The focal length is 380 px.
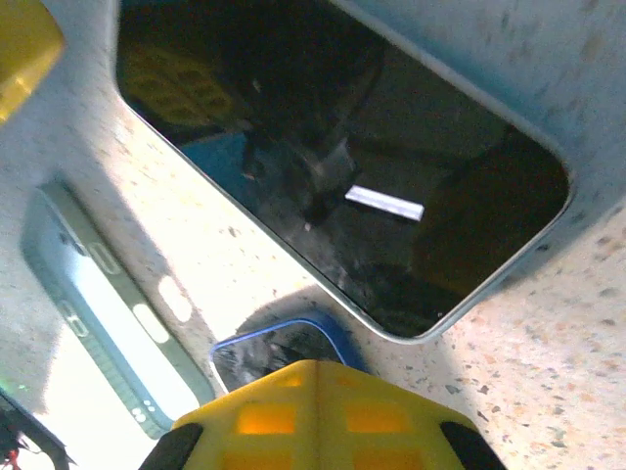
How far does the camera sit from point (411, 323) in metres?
0.111

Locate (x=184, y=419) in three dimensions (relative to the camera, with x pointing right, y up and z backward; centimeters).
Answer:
(-2.2, -3.1, -6.6)

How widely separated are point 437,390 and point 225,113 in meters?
0.115

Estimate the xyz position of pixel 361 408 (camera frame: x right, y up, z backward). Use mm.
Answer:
(9, -32, -71)

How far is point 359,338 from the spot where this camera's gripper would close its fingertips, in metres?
0.046

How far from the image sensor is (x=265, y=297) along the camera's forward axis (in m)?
0.155

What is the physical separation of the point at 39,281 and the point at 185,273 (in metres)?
0.127

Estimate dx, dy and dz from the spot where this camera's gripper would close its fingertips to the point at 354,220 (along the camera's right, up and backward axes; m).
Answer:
(0.010, 0.040, -0.018)

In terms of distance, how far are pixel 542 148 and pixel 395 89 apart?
3.6 centimetres

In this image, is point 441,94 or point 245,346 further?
point 245,346

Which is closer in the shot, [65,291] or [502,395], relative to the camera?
[502,395]

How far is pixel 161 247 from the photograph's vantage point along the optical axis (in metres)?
0.179

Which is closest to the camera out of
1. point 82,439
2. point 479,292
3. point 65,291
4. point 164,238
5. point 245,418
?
point 245,418

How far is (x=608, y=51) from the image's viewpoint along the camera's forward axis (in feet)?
0.267

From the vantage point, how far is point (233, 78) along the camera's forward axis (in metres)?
0.119

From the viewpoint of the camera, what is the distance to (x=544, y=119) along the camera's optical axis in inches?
3.57

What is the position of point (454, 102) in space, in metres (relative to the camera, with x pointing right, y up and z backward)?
(0.032, 0.031, -0.088)

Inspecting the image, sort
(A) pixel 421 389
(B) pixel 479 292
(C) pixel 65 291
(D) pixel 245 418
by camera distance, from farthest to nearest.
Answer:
(C) pixel 65 291 → (A) pixel 421 389 → (B) pixel 479 292 → (D) pixel 245 418

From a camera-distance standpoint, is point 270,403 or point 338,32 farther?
point 338,32

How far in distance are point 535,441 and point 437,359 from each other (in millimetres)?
36

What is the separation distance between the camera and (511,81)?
0.300ft

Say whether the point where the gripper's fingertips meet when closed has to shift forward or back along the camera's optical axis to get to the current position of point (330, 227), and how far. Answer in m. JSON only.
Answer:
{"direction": "forward", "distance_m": 0.023}

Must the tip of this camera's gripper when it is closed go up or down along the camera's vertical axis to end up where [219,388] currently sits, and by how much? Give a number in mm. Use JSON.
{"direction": "down", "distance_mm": 39}

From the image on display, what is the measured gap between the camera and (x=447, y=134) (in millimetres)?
90

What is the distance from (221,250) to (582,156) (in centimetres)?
12.5

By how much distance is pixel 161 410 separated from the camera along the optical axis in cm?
22.3
